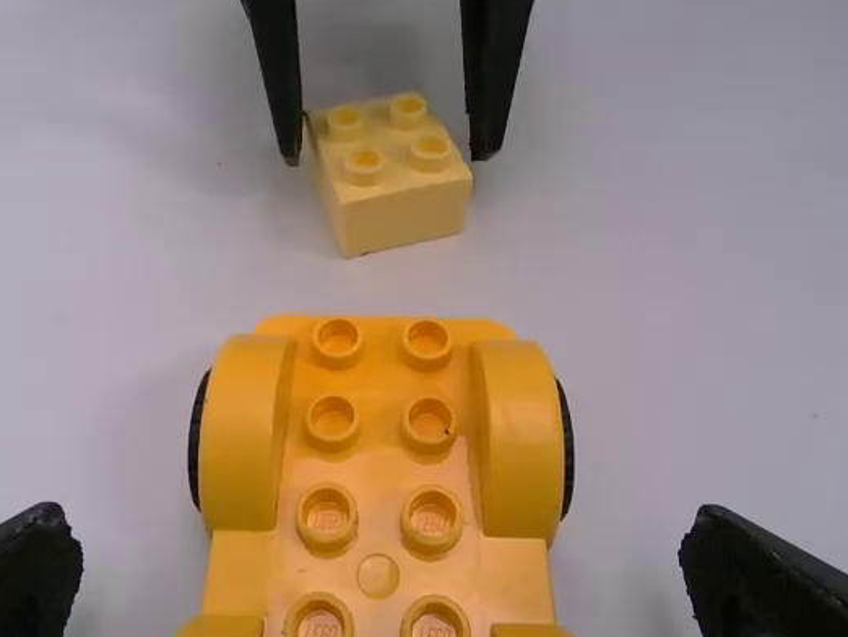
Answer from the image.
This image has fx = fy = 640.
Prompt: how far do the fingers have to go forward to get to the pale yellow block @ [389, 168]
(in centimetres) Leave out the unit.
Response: 7.6

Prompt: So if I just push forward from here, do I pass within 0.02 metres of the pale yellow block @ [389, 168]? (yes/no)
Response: no

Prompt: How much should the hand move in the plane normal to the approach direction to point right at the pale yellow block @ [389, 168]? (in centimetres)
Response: right: 0.3 and up: 3.8

